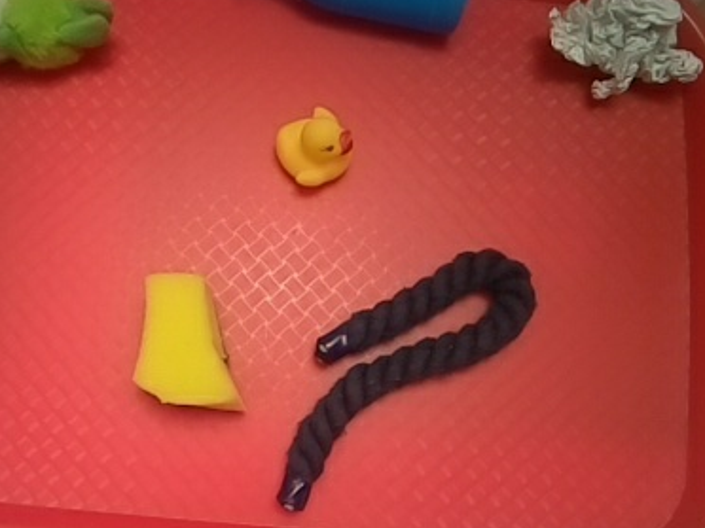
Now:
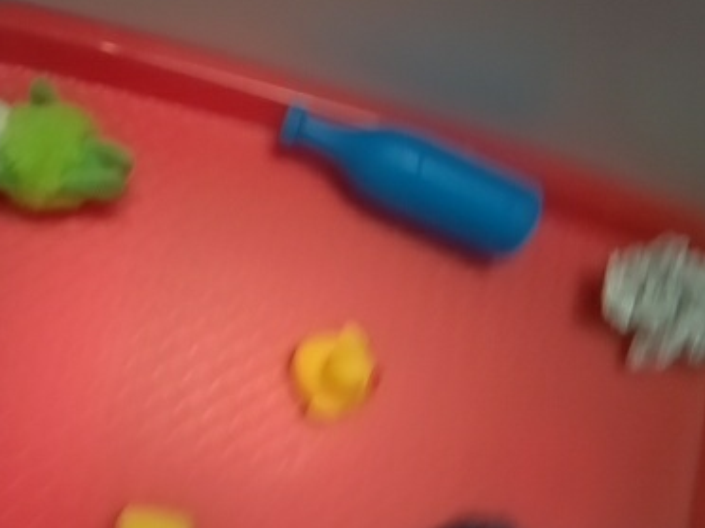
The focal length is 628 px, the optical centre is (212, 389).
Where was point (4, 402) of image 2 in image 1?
[43, 226]
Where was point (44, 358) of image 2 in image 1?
[70, 186]
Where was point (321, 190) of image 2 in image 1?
[279, 8]
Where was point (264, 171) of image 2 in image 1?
[227, 6]
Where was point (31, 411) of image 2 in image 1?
[66, 230]
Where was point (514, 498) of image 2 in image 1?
[503, 234]
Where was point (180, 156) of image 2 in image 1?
[155, 6]
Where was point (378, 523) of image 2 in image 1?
[378, 272]
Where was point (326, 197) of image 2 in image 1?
[285, 13]
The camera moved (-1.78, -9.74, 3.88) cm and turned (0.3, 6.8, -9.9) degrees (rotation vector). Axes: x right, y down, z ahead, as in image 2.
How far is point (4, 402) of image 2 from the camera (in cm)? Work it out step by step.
Same point in image 1: (43, 226)
Lens distortion: small
Corrected for the turn = (43, 226) rotated by (-0.3, -6.8, 9.9) degrees = (-7, 189)
Shift in y = 189 - 402 = -213 px
Pixels from centre = 189 - 389 = -200 px
Depth = (focal length * move down - pixels from centre * move ahead) / shift = (628 * (-9.74) - (-200) * 3.88) / (-213) = (-6116.72 - (-776)) / (-213) = -5340.72 / (-213) = 25.1 cm
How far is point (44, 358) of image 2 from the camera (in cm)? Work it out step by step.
Same point in image 1: (70, 186)
Lens distortion: small
Corrected for the turn = (70, 186) rotated by (-0.3, -6.8, 9.9) degrees = (28, 155)
Shift in y = 155 - 358 = -203 px
Pixels from centre = 155 - 389 = -234 px
Depth = (focal length * move down - pixels from centre * move ahead) / shift = (628 * (-9.74) - (-234) * 3.88) / (-203) = (-6116.72 - (-907.92)) / (-203) = -5208.8 / (-203) = 25.7 cm
